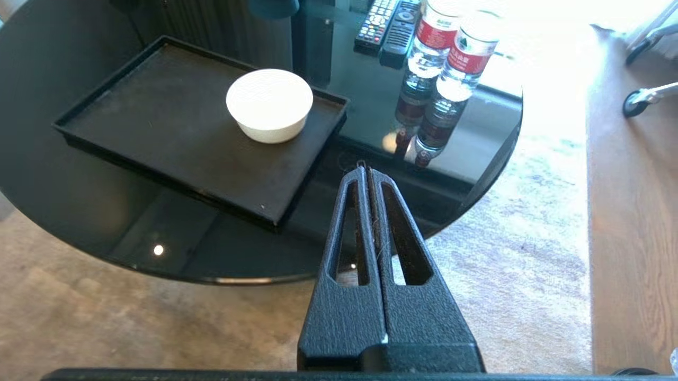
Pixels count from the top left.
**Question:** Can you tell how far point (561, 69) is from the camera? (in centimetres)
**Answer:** Approximately 133.9 cm.

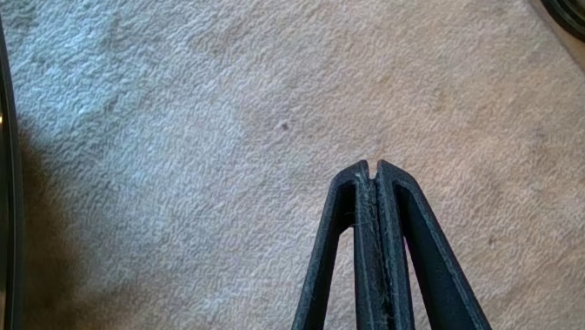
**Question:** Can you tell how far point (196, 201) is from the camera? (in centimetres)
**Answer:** Approximately 66.0 cm.

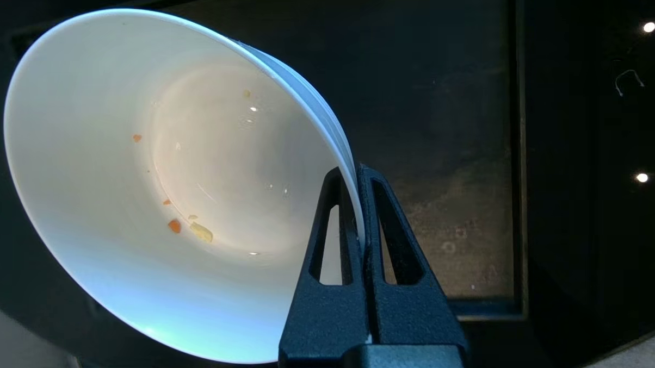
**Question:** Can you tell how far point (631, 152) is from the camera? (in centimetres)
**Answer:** Approximately 20.4 cm.

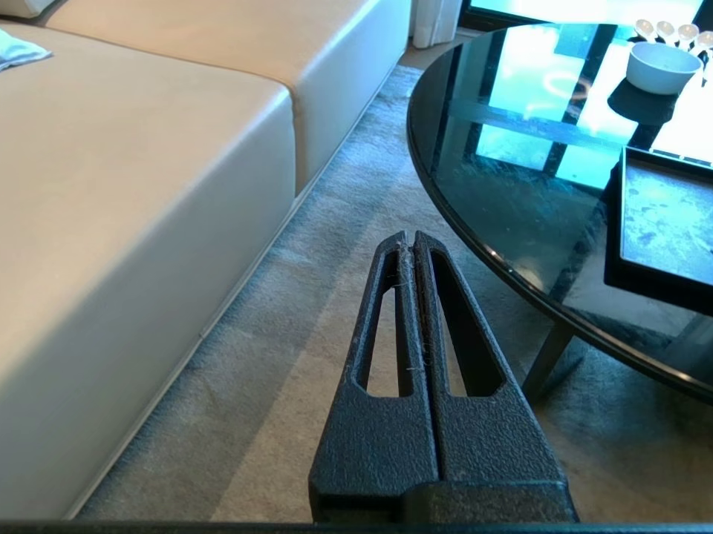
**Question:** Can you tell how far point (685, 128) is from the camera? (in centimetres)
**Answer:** Approximately 74.9 cm.

